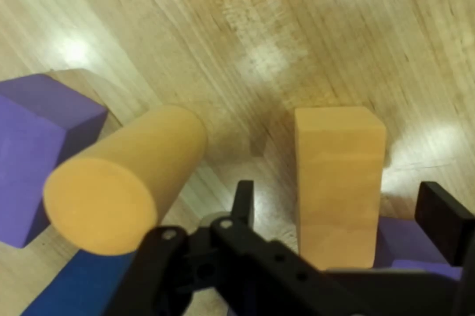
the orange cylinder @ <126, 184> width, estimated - 1.3 inches.
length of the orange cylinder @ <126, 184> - 3.2 inches.
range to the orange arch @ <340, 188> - 5.8 inches.
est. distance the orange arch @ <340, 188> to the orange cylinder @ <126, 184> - 3.5 inches.
